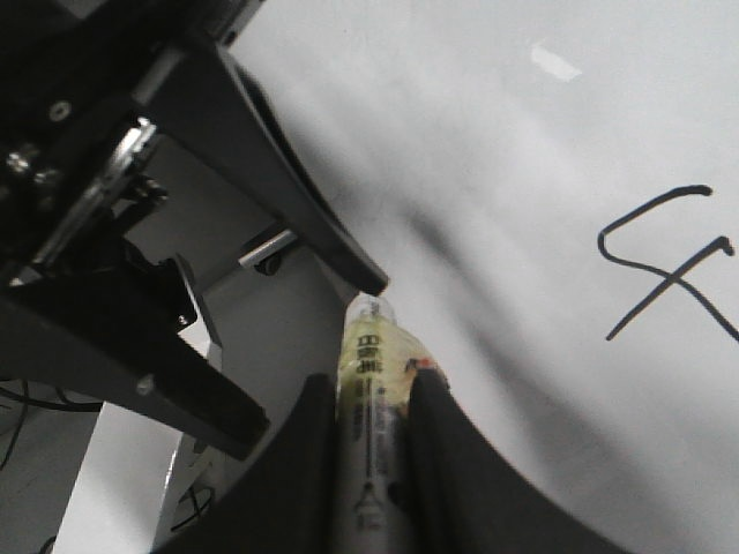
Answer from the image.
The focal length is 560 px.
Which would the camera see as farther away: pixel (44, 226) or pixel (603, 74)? pixel (603, 74)
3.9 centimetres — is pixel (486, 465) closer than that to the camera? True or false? false
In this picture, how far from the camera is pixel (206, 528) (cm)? 6.6 centimetres
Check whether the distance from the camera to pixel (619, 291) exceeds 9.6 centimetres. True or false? true
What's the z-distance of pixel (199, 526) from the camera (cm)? 6.7 centimetres
